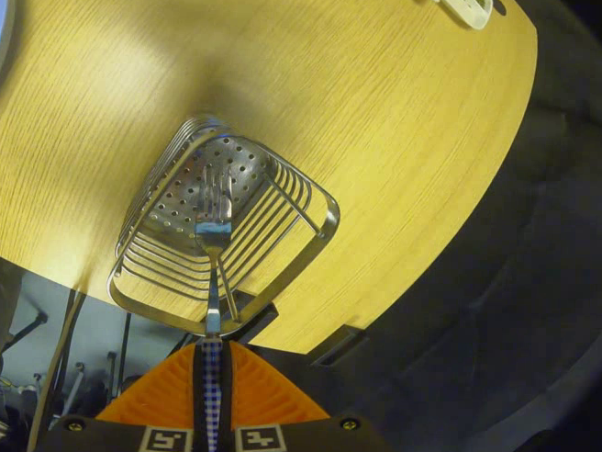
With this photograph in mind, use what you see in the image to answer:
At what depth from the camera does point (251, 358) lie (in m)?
0.12

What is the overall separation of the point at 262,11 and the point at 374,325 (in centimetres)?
41.3

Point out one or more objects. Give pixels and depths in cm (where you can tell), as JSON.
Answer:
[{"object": "open wire cutlery holder", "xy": [186, 196]}, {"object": "wooden table", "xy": [191, 24], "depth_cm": 14.3}]

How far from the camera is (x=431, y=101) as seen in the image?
243mm

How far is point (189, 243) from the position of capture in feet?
0.74

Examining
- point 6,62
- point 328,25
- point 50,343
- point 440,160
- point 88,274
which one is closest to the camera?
point 6,62

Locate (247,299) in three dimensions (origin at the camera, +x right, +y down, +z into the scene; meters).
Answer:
(-0.048, 0.080, 0.273)

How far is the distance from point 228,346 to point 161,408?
0.06m

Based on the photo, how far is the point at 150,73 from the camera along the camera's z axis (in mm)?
150

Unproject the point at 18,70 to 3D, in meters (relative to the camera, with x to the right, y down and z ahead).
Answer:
(-0.172, -0.125, 0.104)

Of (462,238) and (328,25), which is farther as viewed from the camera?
(462,238)

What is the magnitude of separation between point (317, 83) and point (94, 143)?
0.16m

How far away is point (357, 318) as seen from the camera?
36.8 centimetres

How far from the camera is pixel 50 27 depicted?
0.10 m

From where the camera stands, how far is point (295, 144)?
215 mm

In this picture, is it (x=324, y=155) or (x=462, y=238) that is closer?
(x=324, y=155)

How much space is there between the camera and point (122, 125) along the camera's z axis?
159 millimetres

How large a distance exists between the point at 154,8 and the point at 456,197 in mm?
351
